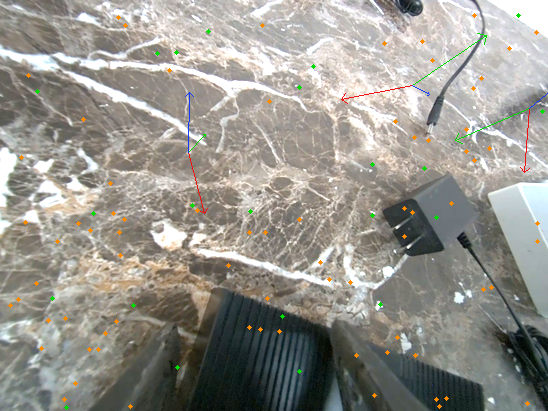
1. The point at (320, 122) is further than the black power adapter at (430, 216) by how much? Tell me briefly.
2.5 centimeters more distance.
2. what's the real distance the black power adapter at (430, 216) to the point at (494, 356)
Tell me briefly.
My estimate is 10.7 centimeters.
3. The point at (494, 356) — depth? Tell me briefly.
Maybe 17.3 centimeters.
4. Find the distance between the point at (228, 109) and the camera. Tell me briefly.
Close to 14.9 centimeters.
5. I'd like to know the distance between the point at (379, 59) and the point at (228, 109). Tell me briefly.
My estimate is 18.0 centimeters.
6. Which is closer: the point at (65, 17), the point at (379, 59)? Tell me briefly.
The point at (65, 17) is closer to the camera.
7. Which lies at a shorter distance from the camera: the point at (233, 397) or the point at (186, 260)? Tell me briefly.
It's the point at (233, 397).
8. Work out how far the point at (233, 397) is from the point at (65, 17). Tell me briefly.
approx 20.2 centimeters
